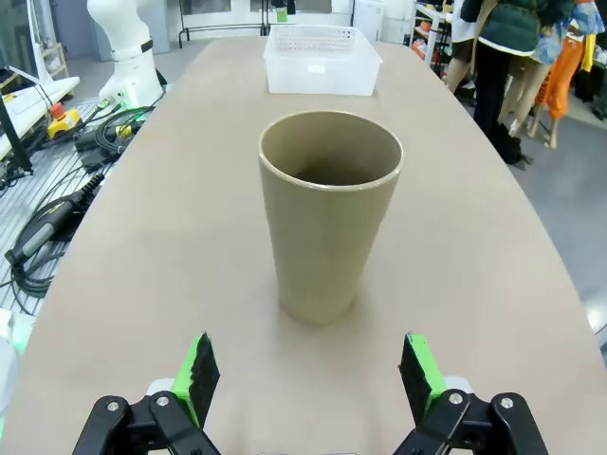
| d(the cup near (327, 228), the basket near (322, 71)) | 49 centimeters. |
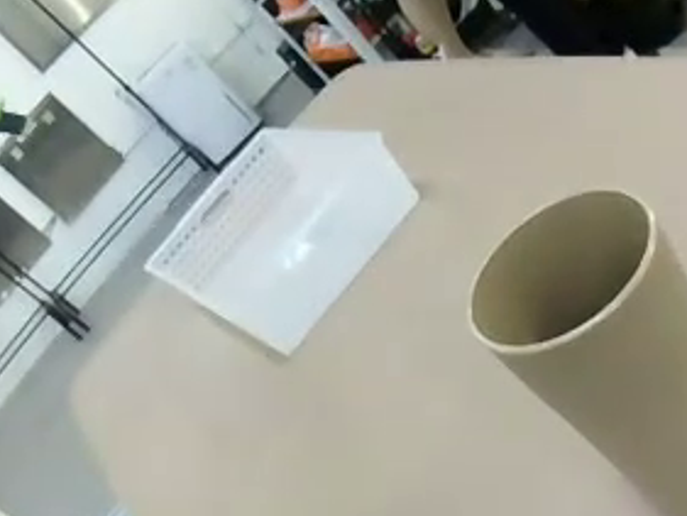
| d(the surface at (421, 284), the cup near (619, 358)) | 40 centimeters. |
